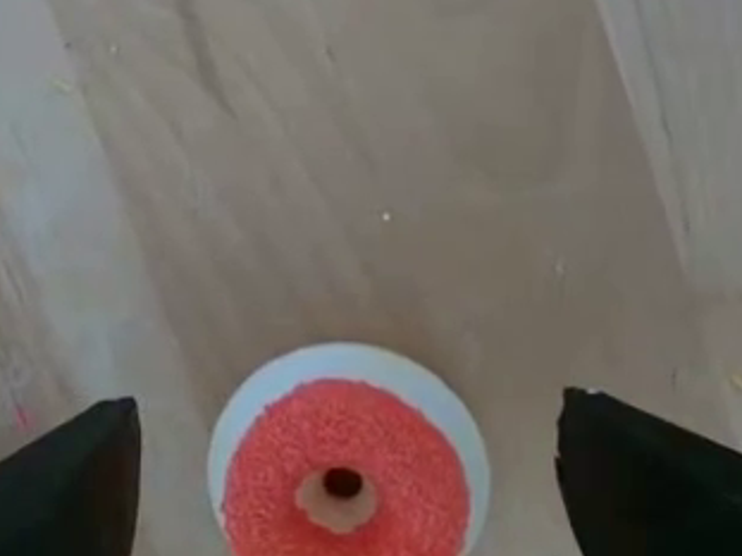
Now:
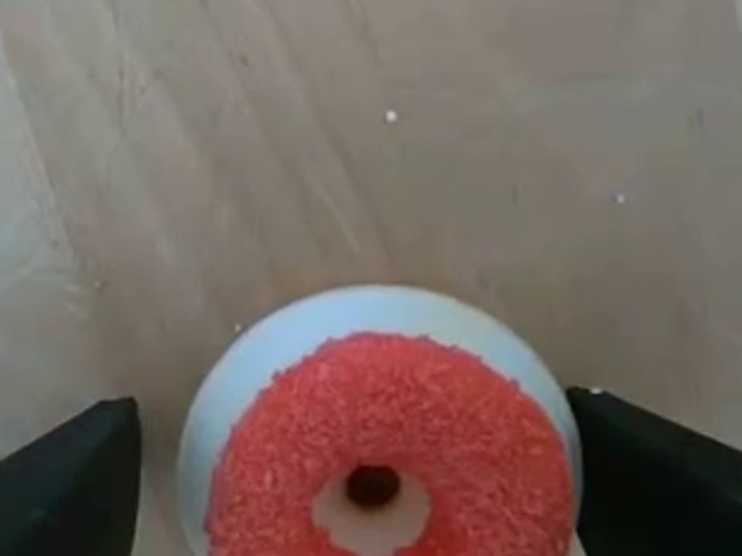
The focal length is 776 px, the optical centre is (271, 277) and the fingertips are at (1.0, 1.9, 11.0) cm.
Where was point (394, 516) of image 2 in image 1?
[357, 503]
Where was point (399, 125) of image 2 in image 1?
[392, 222]
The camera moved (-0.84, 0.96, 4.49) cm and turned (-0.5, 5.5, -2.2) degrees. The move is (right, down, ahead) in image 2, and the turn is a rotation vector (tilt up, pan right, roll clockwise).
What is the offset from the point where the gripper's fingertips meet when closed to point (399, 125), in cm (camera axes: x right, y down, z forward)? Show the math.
In image 1: (392, 222)
Lens distortion: small
Corrected for the turn = (392, 222) rotated by (0.5, -5.5, 2.2) degrees = (319, 219)
Parallax in y = 219 - 125 = 94 px
Pixels from centre = 219 - 277 = -58 px
Depth = (focal length × move down - pixels from centre × move ahead) / parallax = (776 × 0.96 - (-58) × 4.49) / 94 = (744.96 - (-260.42)) / 94 = 1005.38 / 94 = 10.7 cm
Right of the camera = (x - centre x) × depth / focal length = (399 - 271) × 10.7 / 776 = 1.8 cm
Down from the camera = (y - centre y) × depth / focal length = (125 - 277) × 10.7 / 776 = -2.1 cm
Offset = (right, down, depth) - fingertips = (1.8, -2.1, 10.7) - (1.0, 1.9, 11.0) = (0.8, -4.0, -0.3) cm
Between the fingers? no
